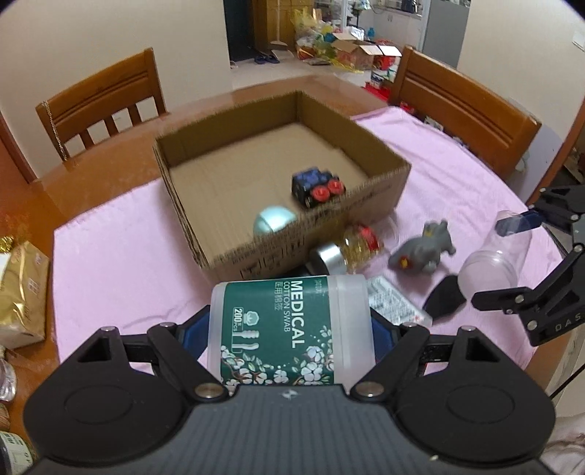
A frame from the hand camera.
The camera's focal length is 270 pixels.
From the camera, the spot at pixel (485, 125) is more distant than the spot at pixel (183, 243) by twelve centimetres.
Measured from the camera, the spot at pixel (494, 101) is thirty-nine centimetres away.
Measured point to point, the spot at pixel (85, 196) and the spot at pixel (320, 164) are forty centimetres apart.
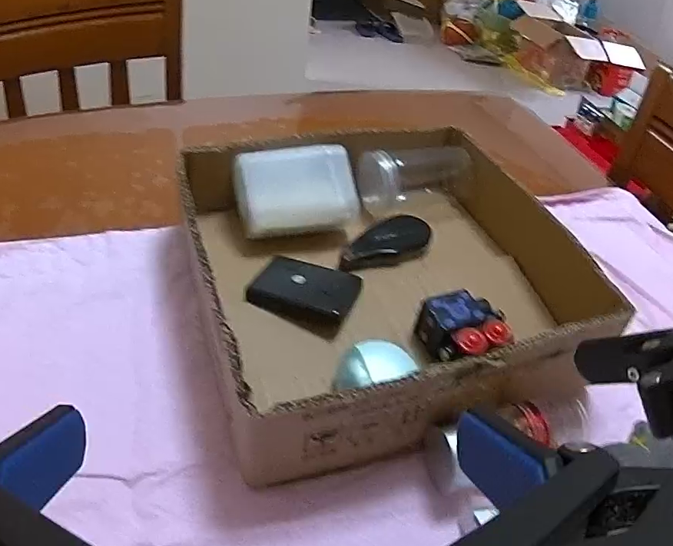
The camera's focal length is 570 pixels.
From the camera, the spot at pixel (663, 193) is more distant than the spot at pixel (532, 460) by fifty-five centimetres.
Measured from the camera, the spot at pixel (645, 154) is sixty-seven centimetres away.
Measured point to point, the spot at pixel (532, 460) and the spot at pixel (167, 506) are twenty-three centimetres apart.
